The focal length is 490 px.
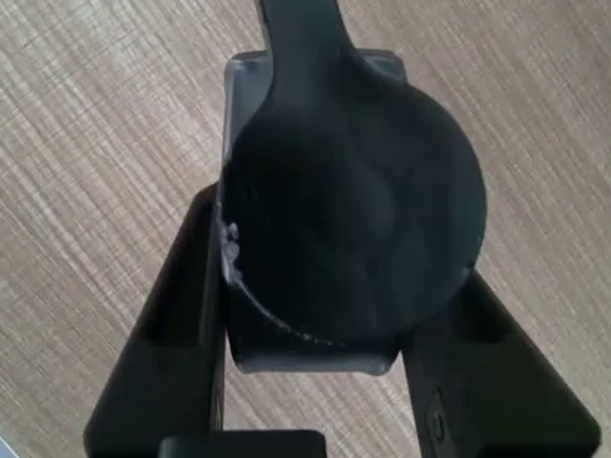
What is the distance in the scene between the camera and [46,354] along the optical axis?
0.166 metres

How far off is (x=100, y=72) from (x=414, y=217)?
14.5 cm

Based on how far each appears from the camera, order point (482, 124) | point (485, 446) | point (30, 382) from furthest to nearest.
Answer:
point (482, 124), point (30, 382), point (485, 446)

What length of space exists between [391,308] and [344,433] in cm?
14.0

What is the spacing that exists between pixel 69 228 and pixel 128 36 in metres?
0.074

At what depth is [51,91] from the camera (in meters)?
0.166

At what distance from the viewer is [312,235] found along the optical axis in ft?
0.227

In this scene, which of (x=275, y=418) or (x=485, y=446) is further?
(x=275, y=418)

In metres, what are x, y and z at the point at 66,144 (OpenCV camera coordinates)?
(-0.086, -0.030, 0.167)

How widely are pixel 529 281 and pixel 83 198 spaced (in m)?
0.180

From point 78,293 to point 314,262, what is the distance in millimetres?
131

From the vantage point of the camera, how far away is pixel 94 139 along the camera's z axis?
0.555 ft

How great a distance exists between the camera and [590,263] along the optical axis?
216 millimetres

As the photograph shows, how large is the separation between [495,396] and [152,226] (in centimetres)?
13.3

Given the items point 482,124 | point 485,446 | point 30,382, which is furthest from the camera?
point 482,124

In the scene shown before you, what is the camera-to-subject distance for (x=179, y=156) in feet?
0.578

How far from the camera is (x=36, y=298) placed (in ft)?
0.542

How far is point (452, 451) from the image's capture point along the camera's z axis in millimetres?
76

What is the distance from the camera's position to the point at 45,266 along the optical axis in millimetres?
166

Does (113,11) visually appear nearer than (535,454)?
No

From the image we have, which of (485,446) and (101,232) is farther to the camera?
(101,232)

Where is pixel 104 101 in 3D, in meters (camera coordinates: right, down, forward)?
(-0.073, -0.046, 0.170)

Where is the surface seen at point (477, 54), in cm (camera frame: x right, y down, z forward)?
(7.0, -7.1, 20.4)
